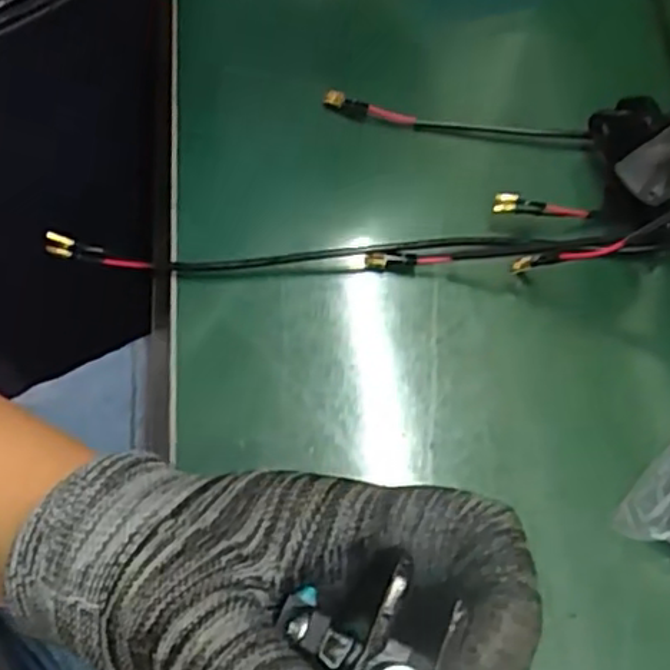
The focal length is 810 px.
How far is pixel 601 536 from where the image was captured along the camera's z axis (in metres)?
0.295

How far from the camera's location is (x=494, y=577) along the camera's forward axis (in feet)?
0.634

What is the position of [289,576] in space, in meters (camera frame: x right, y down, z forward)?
(-0.011, 0.060, 0.204)

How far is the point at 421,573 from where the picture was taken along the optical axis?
0.657 feet

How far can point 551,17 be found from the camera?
55.0cm

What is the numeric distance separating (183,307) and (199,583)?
163 mm

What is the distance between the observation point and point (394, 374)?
1.049 ft

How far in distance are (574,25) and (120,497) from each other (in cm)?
46.7

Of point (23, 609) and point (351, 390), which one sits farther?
point (351, 390)

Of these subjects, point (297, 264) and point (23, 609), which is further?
point (297, 264)

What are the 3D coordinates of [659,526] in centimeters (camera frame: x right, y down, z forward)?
(11.2, 6.6, 27.8)

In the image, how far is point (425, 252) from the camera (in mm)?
345

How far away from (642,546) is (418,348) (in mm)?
111

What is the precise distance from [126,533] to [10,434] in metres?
0.074

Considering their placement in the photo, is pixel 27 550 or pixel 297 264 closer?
pixel 27 550

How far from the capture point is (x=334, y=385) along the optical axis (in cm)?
31.9

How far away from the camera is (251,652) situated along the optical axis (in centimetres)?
17.7

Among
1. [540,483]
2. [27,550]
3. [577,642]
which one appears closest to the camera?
[27,550]

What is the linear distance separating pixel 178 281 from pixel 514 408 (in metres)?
0.147

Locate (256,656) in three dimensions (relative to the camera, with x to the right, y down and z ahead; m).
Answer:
(-0.017, 0.069, 0.176)

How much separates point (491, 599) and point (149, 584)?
8.1cm

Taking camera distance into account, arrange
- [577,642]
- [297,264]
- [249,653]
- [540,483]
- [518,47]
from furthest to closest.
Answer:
[518,47] → [297,264] → [540,483] → [577,642] → [249,653]

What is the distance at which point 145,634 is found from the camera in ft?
0.617
